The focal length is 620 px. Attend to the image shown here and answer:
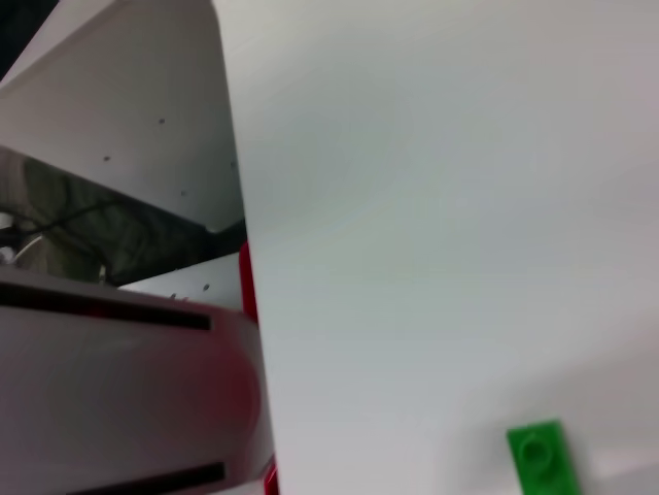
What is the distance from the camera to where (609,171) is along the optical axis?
0.208 m

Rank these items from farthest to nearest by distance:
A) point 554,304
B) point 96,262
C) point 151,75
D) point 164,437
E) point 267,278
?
point 96,262 → point 151,75 → point 164,437 → point 267,278 → point 554,304

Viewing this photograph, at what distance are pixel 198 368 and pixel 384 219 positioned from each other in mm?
441

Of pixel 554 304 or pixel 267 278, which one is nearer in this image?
pixel 554 304

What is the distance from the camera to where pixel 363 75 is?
0.253m

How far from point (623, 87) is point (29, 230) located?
41.32 inches

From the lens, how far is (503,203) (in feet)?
0.723

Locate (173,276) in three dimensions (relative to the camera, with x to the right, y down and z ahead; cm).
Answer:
(-23.6, 3.9, 90.7)

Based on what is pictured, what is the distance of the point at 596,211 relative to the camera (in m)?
0.207

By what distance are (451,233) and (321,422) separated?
0.086 m

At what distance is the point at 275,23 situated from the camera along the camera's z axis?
276 millimetres

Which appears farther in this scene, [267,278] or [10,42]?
[10,42]

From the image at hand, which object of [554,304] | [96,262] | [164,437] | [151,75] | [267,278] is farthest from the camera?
[96,262]

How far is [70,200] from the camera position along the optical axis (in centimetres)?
102.5

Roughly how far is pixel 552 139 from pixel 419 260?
0.062 metres

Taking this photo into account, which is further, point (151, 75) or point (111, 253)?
point (111, 253)

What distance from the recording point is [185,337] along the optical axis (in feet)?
2.056

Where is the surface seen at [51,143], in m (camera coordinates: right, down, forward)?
(-0.343, -0.128, 0.762)

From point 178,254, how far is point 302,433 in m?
0.881

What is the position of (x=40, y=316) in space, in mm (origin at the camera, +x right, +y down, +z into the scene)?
(-224, 50, 477)

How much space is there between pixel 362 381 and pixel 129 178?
0.733 metres

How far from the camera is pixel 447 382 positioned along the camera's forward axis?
0.717 feet

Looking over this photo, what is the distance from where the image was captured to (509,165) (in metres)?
0.222
